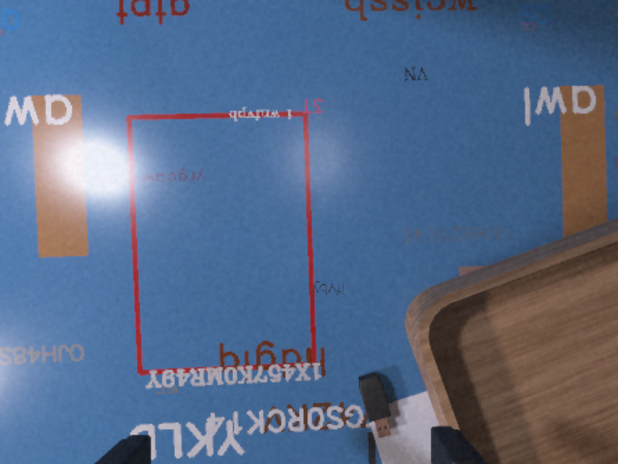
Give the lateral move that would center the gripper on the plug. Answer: Roughly 0.043 m to the right.
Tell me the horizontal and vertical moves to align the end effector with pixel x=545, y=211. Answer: Move the gripper 0.157 m to the right and 0.094 m up.
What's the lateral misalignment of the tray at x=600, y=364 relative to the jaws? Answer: Around 0.193 m to the right.
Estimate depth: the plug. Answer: Around 0.246 m.
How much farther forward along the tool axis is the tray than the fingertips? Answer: About 0.110 m.
